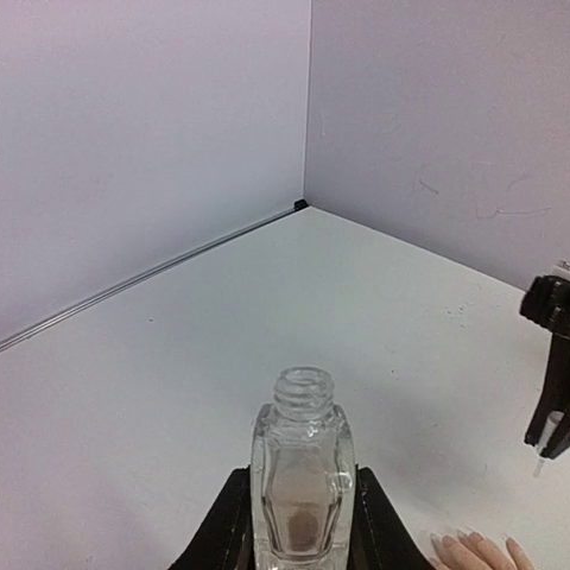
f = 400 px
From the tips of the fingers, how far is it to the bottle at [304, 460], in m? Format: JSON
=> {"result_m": 0.014}
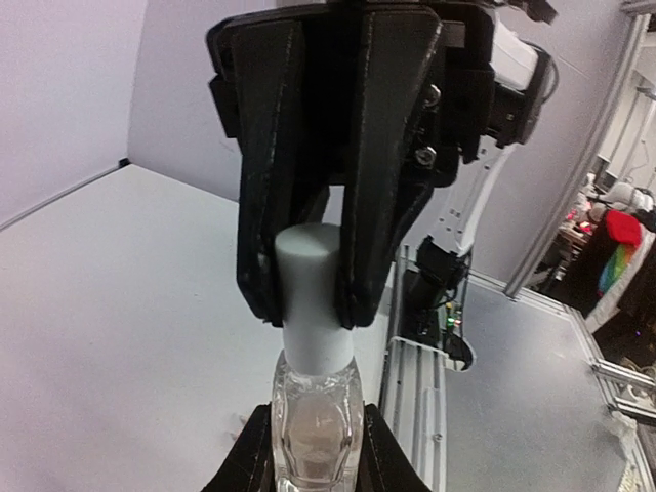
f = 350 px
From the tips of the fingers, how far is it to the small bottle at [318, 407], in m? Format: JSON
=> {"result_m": 0.022}
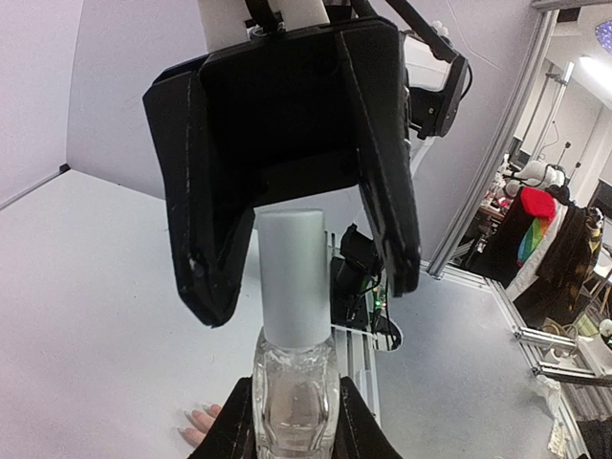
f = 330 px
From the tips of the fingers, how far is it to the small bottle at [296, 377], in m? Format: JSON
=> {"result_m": 0.030}
